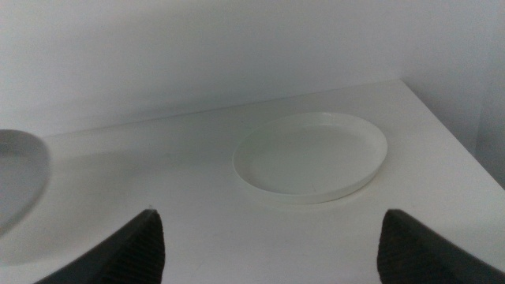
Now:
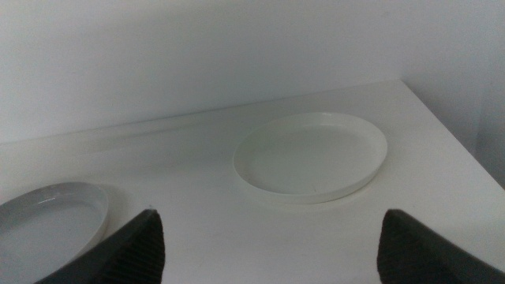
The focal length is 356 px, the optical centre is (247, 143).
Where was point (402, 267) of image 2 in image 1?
on the gripper
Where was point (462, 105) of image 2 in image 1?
[462, 105]
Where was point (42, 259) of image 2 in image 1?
[41, 260]
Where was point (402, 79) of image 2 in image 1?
[402, 79]
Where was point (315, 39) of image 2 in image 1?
[314, 38]
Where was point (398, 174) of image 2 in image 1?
[398, 174]
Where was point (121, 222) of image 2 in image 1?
[120, 222]
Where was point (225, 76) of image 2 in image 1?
[224, 76]
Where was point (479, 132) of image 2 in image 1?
[479, 132]
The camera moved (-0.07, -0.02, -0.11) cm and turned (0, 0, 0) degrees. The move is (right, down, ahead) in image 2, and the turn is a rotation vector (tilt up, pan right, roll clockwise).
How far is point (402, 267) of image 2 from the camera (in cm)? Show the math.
In image 1: it moves with the camera, so can't triangulate
Depth ≈ 10.2 cm
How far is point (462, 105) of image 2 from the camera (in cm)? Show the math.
In image 1: (462, 105)
Lens distortion: small
Corrected for the turn = (462, 105) rotated by (0, 0, 0) degrees = (462, 105)
Parallax in x = 462 - 462 = 0 px, too small to triangulate
Depth ≈ 63.0 cm
